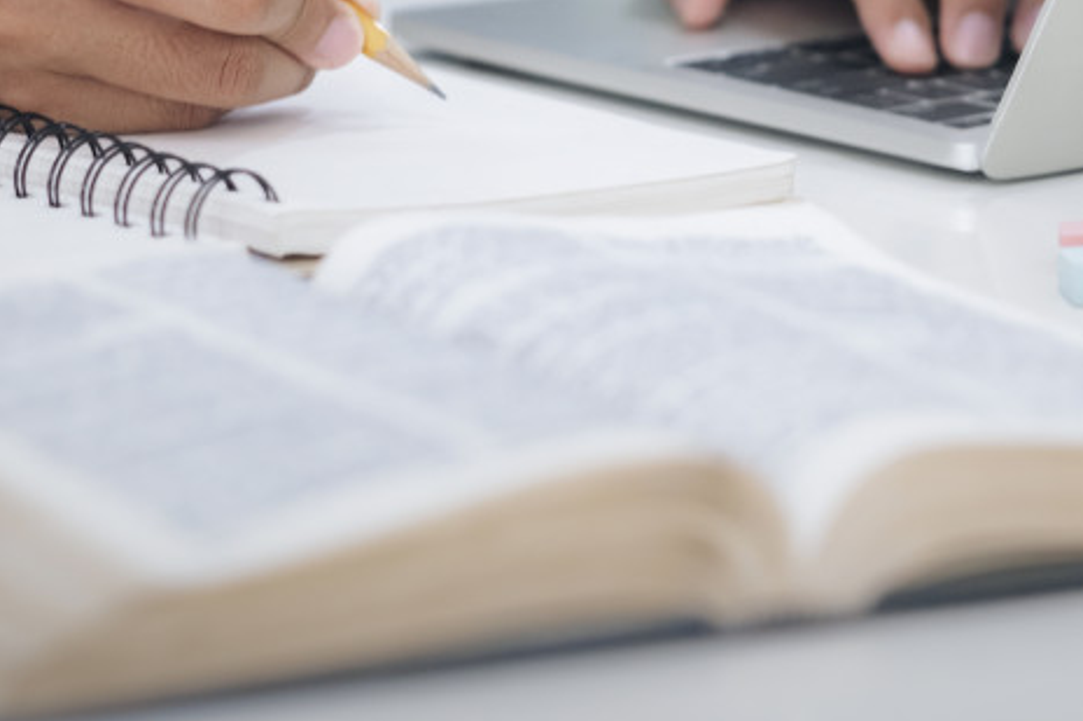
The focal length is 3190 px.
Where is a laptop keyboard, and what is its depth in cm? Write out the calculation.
Position in the image: (871, 80)
Edge pixels: (687, 64), (1000, 96)
Size in the image = sqrt((1000 - 687)**2 + (96 - 64)**2) = 315 px
Actual size ~ 7.3 cm
Depth = focal length * actual size / size in the image = 3190 * 7.3 / 315 = 73.9 cm
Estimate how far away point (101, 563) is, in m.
0.469
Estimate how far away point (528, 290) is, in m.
0.547
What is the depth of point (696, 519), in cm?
48.4
